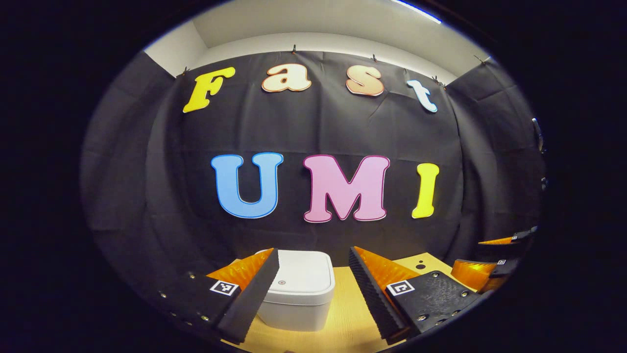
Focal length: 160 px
The surface at (263,262) to the surface at (443,167), how far in inches? Leave out the unit.
34.0
The surface at (283,137) to the surface at (445,206), how far in inches? Leave out the unit.
35.5
The surface at (345,91) to the surface at (411,220), how far in inches? Leave out the unit.
29.8
Determine whether the surface at (443,167) is positioned at a distance of less than 17 inches from the camera.
No.
what depth is the surface at (411,220) at
I need it in inches. Leave out the unit.
25.1
depth from camera for the surface at (445,206)
I need it in inches. Leave out the unit.
24.2
